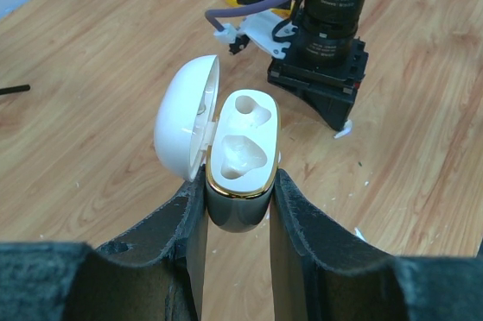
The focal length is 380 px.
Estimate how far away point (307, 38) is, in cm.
37.8
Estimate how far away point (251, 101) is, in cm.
14.1
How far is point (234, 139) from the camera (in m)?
0.13
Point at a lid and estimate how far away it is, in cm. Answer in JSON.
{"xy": [185, 123], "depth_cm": 10.6}
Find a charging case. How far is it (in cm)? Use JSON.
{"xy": [228, 142], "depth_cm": 12.6}
